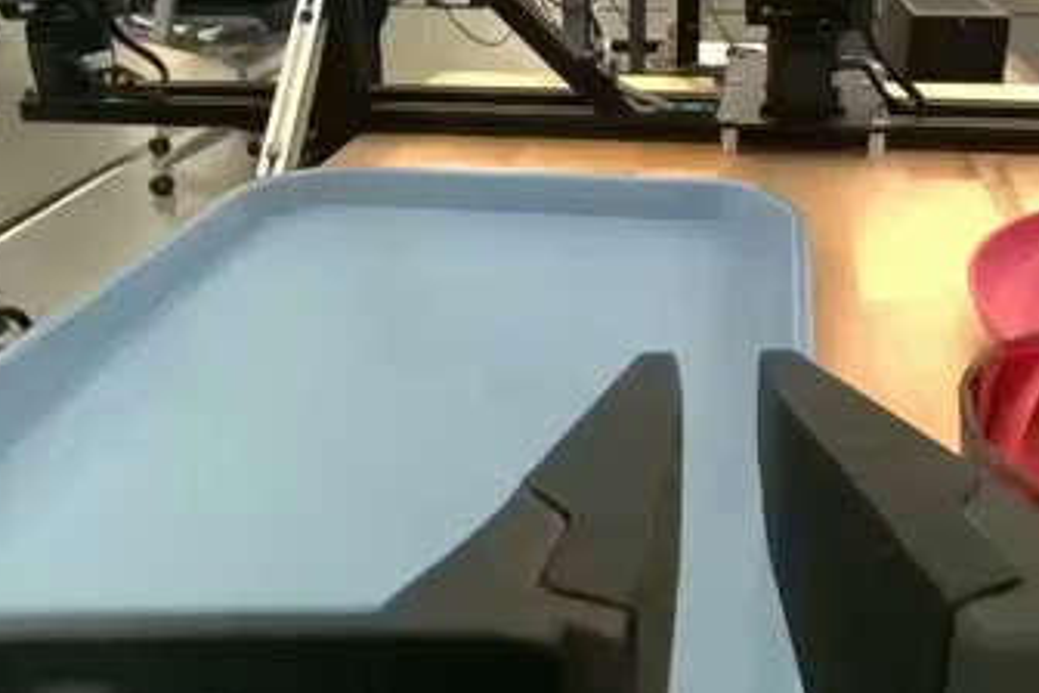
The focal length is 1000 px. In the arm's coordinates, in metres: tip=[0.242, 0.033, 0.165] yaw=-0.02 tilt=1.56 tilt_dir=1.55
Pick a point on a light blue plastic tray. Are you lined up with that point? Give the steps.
Light blue plastic tray: at (384, 320)
Where the gripper would land, going straight down: below the picture
Error right in the picture ≈ -0.146 m
Error up in the picture ≈ 0.363 m
Picture right, in the arm's axes = (cos(yaw), sin(yaw)) = (cos(-0.02), sin(-0.02)) = (1.000, -0.020)
Picture up, in the arm's axes = (-sin(yaw), cos(yaw)) = (0.020, 1.000)
Move = error right * picture right + error up * picture up = -0.146 * (1.000, -0.020) + 0.363 * (0.020, 1.000) = (-0.139, 0.366) m
New position = tip + move = (0.242, 0.033) + (-0.139, 0.366) = (0.103, 0.399) m
Length of the move = sqrt((-0.139)^2 + 0.366^2) = 0.392 m
Lined up (within 0.02 m)? 0.392 >= 0.02, so no
